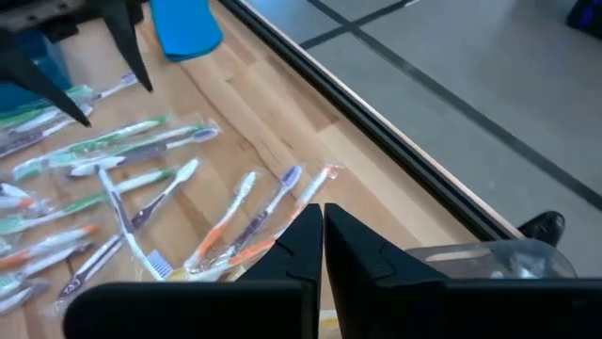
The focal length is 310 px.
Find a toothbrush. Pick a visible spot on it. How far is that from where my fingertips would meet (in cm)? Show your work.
Where the fingertips would meet: pixel (329, 219), depth: about 10.9 cm
Toothbrush: pixel (149, 151), depth: about 38.0 cm
Forward = object depth - fingertip depth = 38.0 - 10.9 = 27.1 cm
Right of the fingertips: about -19.8 cm
Down from the fingertips: about -3.8 cm
Straight-line distance = sqrt(forward^2 + right^2 + down^2) = sqrt(27.1^2 + (-19.8)^2 + (-3.8)^2) = 33.8 cm
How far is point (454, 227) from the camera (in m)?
0.328
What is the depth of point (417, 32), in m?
1.958
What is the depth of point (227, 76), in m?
0.462
